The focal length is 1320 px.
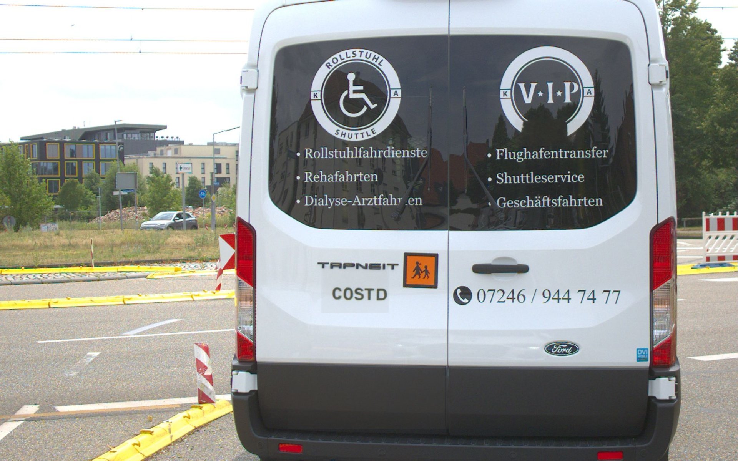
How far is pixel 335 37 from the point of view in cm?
556

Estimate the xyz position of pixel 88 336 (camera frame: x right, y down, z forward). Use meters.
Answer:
(-3.00, 1.19, 14.17)

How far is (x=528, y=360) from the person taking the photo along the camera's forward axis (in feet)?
17.5

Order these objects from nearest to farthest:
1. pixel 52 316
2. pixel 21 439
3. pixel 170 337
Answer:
pixel 21 439 < pixel 170 337 < pixel 52 316

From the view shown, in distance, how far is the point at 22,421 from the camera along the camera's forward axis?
917 centimetres

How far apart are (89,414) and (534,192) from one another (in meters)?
5.09

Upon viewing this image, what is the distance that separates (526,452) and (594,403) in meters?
0.34

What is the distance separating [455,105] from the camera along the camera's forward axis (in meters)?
5.49

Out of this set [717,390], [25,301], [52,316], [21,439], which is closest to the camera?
[21,439]

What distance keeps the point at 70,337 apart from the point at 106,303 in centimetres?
340

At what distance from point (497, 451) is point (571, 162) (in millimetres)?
1212

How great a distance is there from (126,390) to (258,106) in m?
5.43

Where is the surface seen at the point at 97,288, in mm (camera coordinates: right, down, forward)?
(-4292, 990, 20991)

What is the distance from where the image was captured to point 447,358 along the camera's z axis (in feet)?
17.7

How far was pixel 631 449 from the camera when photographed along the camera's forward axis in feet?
17.4

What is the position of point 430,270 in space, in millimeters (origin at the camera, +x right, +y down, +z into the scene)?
(263, 181, 5396)

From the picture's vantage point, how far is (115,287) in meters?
21.0

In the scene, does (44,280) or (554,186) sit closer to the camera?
(554,186)

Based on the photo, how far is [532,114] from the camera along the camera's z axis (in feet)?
18.0

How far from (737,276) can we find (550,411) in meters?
18.8

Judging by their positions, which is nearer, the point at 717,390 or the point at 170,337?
the point at 717,390

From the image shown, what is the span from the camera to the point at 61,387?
34.9ft
